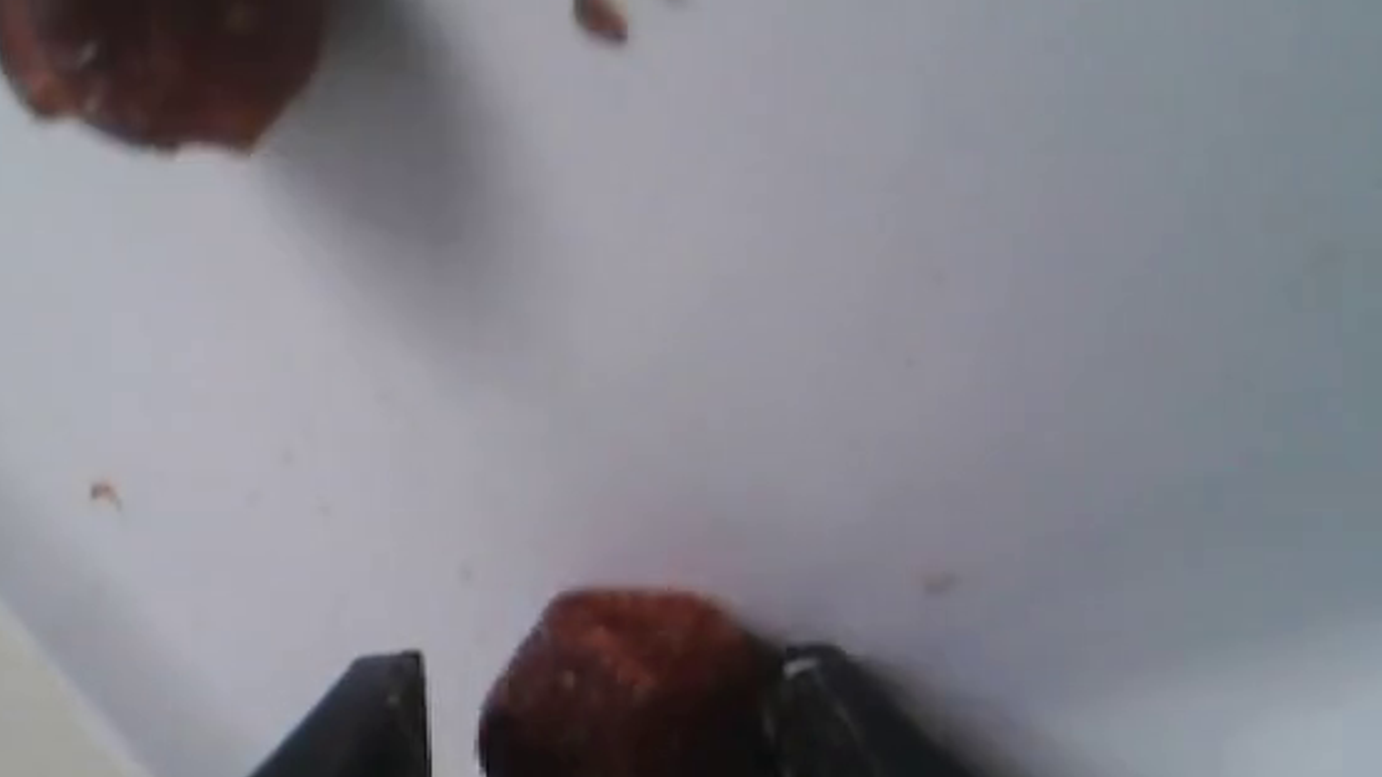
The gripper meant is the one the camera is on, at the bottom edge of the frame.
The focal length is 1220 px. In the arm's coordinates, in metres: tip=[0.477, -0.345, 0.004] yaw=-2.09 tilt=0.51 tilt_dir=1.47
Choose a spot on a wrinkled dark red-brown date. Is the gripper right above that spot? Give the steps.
Wrinkled dark red-brown date: pixel (626, 733)
Going straight down, the gripper lands at: (600, 742)
Error right in the image ~ 0.003 m
Error up in the image ~ 0.001 m
Image right, in the arm's axes = (cos(yaw), sin(yaw)) = (cos(-2.09), sin(-2.09)) = (-0.496, -0.868)
Image up, in the arm's axes = (-sin(yaw), cos(yaw)) = (0.868, -0.496)
Move = error right * image right + error up * image up = 0.003 * (-0.496, -0.868) + 0.001 * (0.868, -0.496) = (-0.001, -0.003) m
Target = tip + move = (0.477, -0.345) + (-0.001, -0.003) = (0.476, -0.348) m
Length of the move = sqrt((-0.001)**2 + (-0.003)**2) = 0.003 m
Lined up (within 0.02 m)? 0.003 < 0.02, so yes
